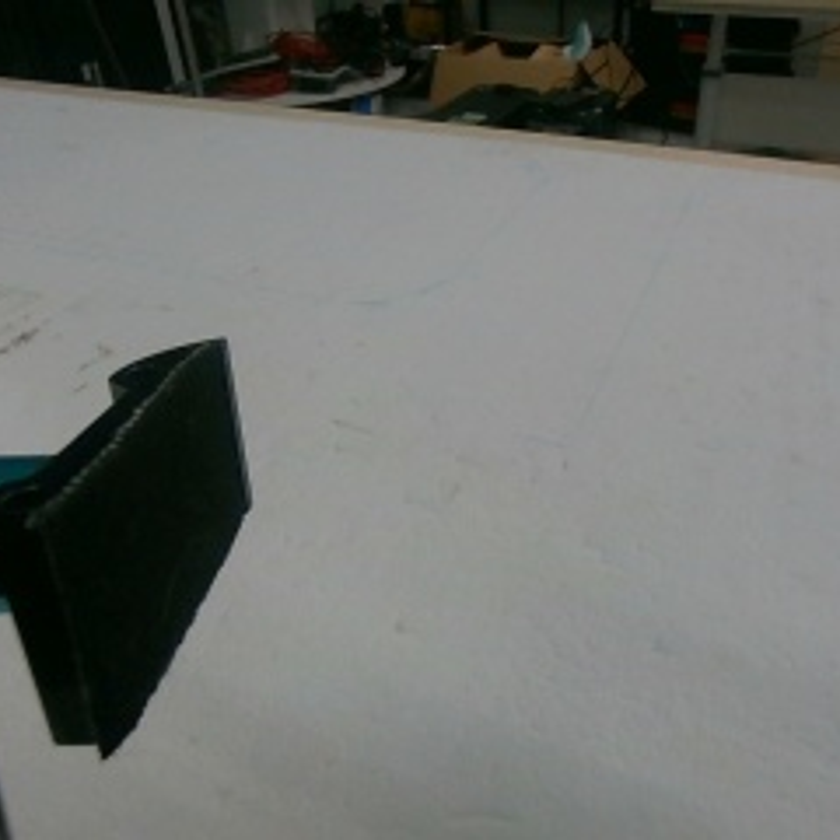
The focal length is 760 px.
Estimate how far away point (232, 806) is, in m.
0.13
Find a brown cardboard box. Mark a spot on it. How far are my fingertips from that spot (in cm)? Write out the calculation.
Where the fingertips would meet: pixel (556, 463), depth ≈ 11.2 cm
Brown cardboard box: pixel (516, 61), depth ≈ 236.0 cm
Ahead = object depth − fingertip depth = 236.0 − 11.2 = 224.8 cm
Right of the fingertips ≈ 5.3 cm
Down from the fingertips ≈ -111.9 cm
Distance = √(ahead² + right² + down²) = √(224.8² + 5.3² + (-111.9)²) = 251.2 cm
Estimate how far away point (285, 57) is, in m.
2.37
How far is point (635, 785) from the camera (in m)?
0.13
